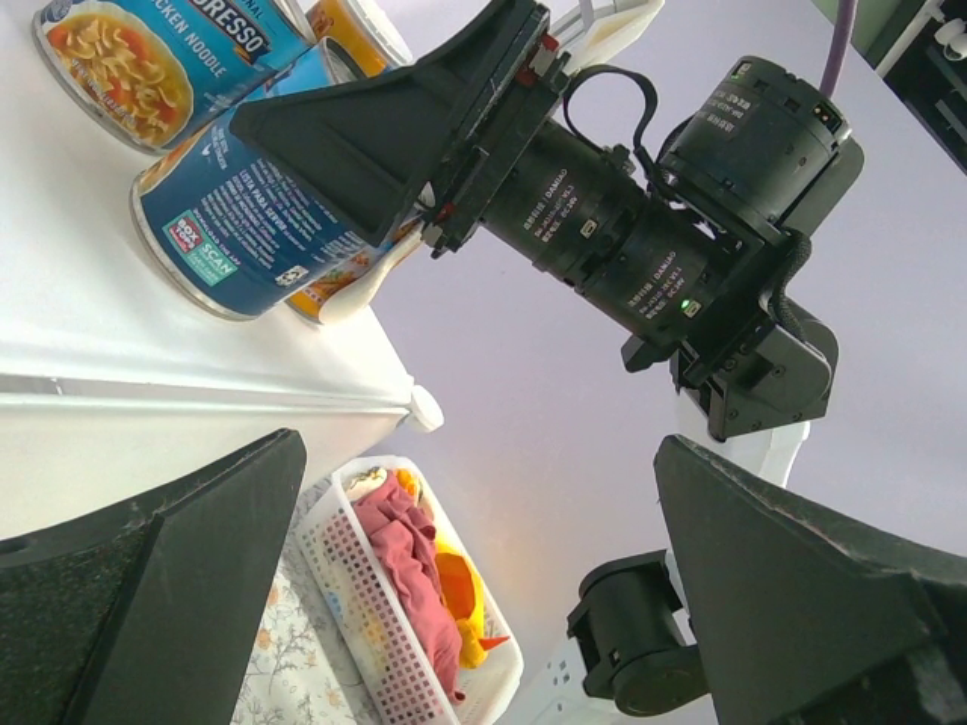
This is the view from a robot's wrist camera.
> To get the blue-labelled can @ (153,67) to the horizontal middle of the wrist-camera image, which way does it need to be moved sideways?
Right.
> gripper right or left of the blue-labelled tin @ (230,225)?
Right.
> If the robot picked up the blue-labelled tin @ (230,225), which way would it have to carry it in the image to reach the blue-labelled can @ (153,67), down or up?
Up.
